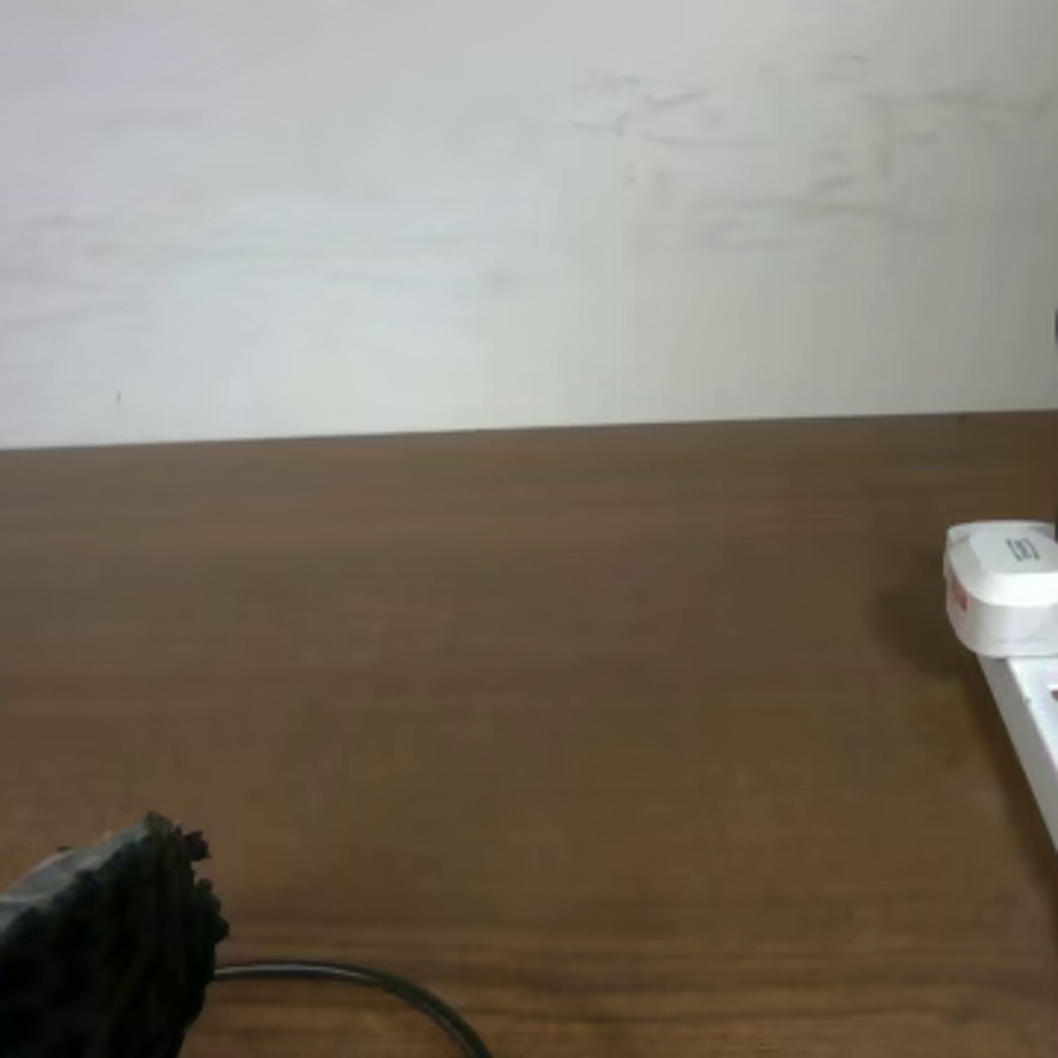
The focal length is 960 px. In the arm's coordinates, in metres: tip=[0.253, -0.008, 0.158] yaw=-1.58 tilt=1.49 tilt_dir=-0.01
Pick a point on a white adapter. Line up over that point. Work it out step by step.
White adapter: pixel (1047, 601)
Where the gripper would land: below the picture
Offset right in the picture ≈ 0.134 m
Offset up in the picture ≈ 0.223 m
Picture right, in the arm's axes = (cos(yaw), sin(yaw)) = (cos(-1.58), sin(-1.58)) = (-0.009, -1.000)
Picture up, in the arm's axes = (-sin(yaw), cos(yaw)) = (1.000, -0.009)
Move = offset right × picture right + offset up × picture up = 0.134 × (-0.009, -1.000) + 0.223 × (1.000, -0.009) = (0.222, -0.136) m
New position = tip + move = (0.253, -0.008) + (0.222, -0.136) = (0.475, -0.144) m
Distance to move = √(0.222² + (-0.136)²) = 0.260 m
Lined up already (within 0.02 m)? 0.260 ≥ 0.02, so no
